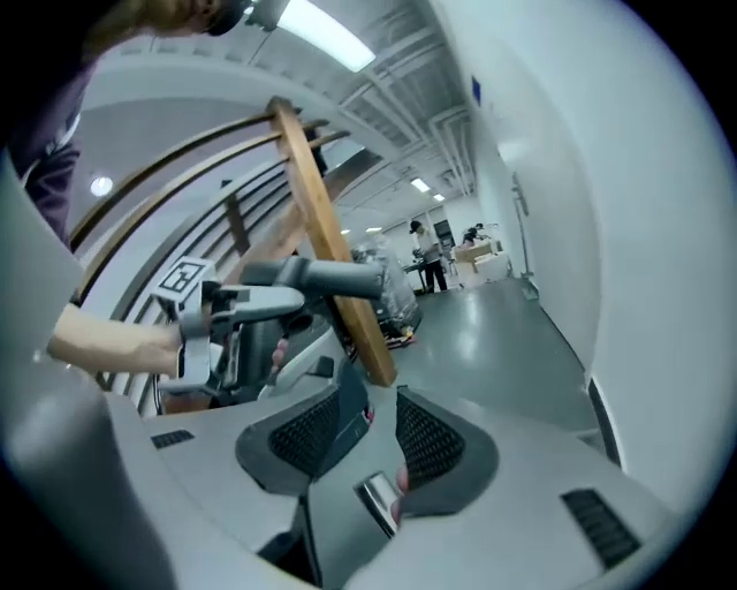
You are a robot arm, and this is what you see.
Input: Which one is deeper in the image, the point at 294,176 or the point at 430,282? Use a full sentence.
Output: Of the point at 430,282 and the point at 294,176, the one with the larger depth is the point at 430,282.
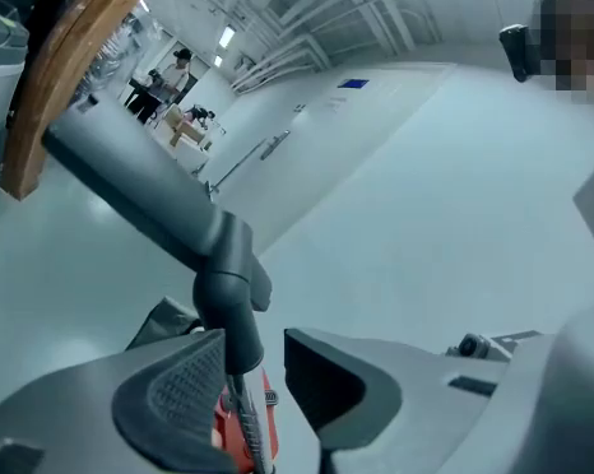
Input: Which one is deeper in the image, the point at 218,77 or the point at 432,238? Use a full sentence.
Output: Of the point at 432,238 and the point at 218,77, the one with the larger depth is the point at 218,77.
